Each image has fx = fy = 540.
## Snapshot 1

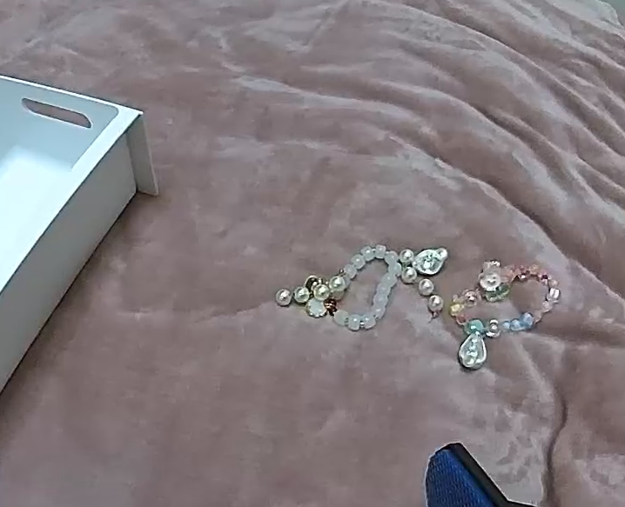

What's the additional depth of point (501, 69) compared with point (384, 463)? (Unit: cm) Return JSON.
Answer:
{"answer_cm": 22.1}
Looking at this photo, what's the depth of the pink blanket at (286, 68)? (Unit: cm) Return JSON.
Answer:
{"answer_cm": 55.9}
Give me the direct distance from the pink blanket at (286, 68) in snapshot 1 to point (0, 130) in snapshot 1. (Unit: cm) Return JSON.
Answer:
{"answer_cm": 30.4}
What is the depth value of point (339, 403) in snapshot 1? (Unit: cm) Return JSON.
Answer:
{"answer_cm": 33.5}
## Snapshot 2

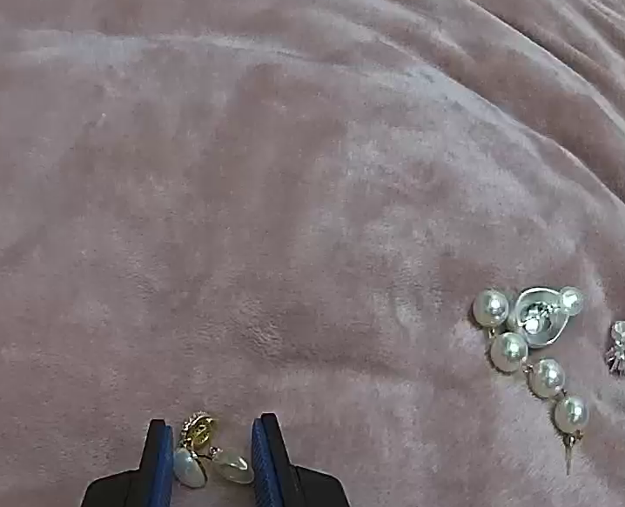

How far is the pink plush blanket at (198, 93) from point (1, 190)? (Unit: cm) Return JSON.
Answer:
{"answer_cm": 7.7}
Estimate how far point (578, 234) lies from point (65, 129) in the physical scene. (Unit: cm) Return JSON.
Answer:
{"answer_cm": 19.0}
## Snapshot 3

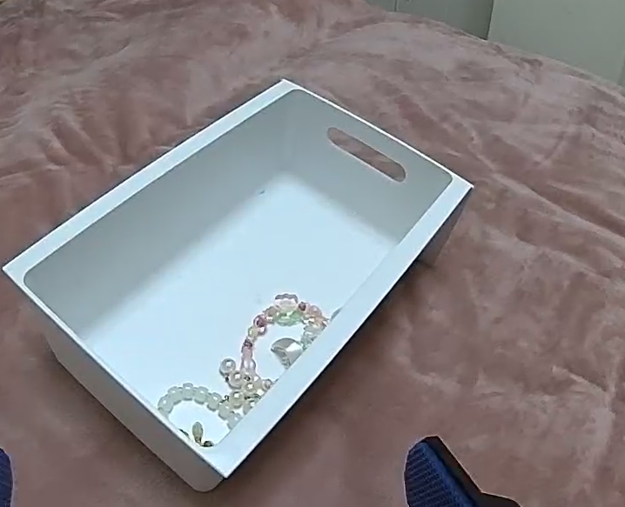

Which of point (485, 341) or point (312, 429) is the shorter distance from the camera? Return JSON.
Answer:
{"answer": "point (312, 429)"}
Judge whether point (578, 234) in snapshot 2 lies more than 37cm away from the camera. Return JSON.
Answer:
{"answer": false}
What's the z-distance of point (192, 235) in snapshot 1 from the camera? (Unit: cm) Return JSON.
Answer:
{"answer_cm": 42.1}
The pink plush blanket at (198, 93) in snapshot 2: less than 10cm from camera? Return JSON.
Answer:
{"answer": false}
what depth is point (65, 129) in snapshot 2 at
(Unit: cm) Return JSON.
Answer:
{"answer_cm": 16.1}
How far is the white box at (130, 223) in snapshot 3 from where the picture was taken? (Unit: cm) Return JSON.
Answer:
{"answer_cm": 35.3}
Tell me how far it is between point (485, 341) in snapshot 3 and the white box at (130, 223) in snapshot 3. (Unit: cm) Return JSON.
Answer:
{"answer_cm": 28.7}
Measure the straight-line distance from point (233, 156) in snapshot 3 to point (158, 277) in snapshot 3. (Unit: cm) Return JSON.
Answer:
{"answer_cm": 11.6}
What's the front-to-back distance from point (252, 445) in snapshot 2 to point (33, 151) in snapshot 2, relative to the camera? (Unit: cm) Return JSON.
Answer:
{"answer_cm": 3.5}
